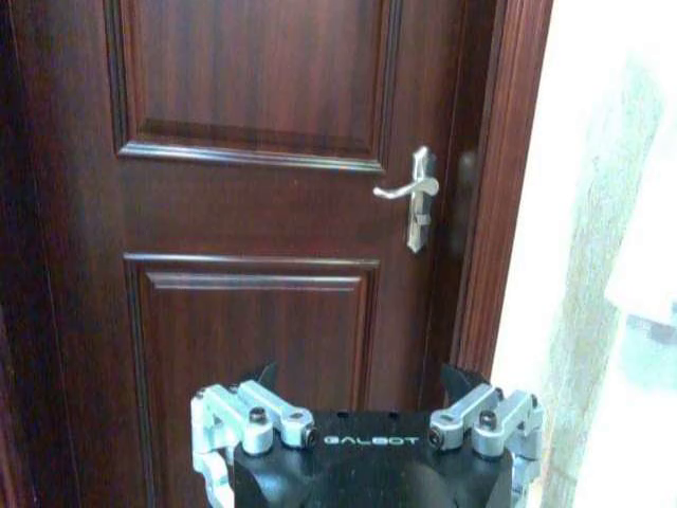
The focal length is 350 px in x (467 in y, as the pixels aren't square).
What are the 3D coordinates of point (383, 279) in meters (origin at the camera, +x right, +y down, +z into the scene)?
(0.079, 0.036, 0.703)

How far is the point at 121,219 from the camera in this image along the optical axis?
23.60 inches

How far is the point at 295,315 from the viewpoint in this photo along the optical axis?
2.267 feet

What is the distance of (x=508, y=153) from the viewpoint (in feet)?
1.82

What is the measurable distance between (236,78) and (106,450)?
60.4cm

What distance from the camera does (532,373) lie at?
688mm

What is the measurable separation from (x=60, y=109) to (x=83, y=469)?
0.52 m

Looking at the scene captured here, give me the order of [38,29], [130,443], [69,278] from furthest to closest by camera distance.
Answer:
[130,443], [69,278], [38,29]

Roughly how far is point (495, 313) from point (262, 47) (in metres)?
0.53

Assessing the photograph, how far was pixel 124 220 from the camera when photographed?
60.1 cm

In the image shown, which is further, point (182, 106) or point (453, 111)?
point (453, 111)

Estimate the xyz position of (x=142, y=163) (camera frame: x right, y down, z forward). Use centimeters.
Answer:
(-34.4, -11.8, 58.6)

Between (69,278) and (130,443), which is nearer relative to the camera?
(69,278)

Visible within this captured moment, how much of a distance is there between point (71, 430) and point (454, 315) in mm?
751

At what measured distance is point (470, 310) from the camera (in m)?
0.61

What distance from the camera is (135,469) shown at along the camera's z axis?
0.71 metres

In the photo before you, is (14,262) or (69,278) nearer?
(14,262)

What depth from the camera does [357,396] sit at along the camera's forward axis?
2.488 ft

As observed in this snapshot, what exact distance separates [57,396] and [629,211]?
42.78 inches

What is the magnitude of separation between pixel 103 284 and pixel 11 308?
121 millimetres

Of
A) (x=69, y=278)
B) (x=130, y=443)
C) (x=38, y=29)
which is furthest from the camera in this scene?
(x=130, y=443)

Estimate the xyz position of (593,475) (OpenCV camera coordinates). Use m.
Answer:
(0.566, 0.374, 0.783)

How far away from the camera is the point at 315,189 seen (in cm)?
64.2
